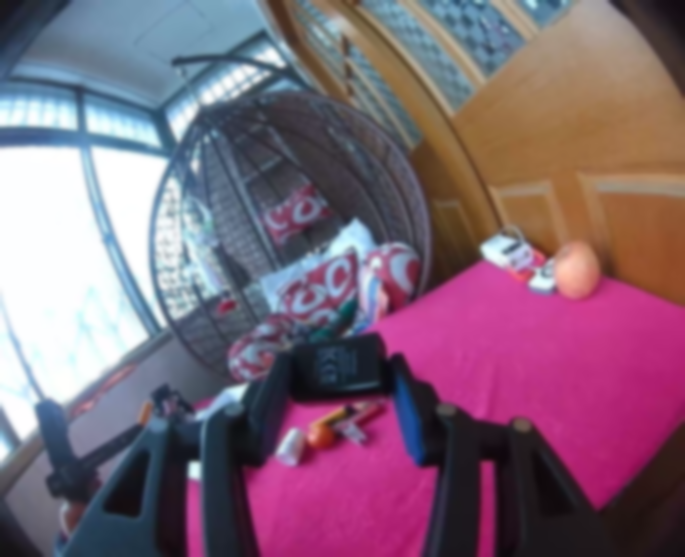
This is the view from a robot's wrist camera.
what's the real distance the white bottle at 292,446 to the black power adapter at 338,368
About 12.5 inches.

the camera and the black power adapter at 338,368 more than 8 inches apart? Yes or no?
No.

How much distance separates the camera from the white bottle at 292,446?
About 13.5 inches.

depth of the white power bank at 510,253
About 17.6 inches.

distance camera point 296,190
About 45.5 inches.

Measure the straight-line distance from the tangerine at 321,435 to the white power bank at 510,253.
About 18.8 inches.

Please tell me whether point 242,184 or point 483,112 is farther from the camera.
Point 242,184.

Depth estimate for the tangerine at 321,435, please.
About 13.5 inches.

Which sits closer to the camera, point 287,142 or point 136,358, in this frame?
Point 136,358.

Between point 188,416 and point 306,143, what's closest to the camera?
Point 188,416.

